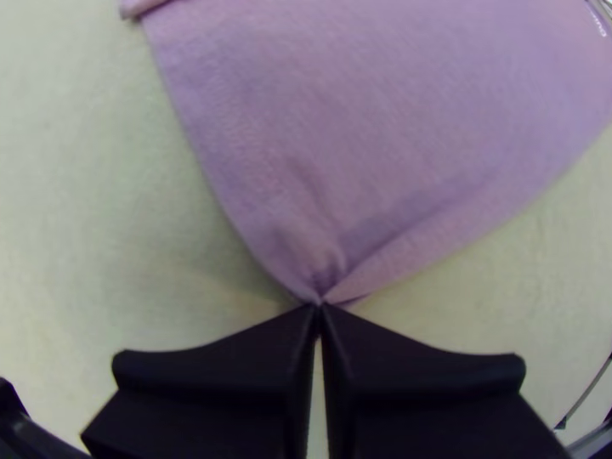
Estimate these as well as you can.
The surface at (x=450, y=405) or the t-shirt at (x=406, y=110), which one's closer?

the surface at (x=450, y=405)

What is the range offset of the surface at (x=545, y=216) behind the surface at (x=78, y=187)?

about 3.9cm

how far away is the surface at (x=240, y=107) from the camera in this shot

about 11.6cm

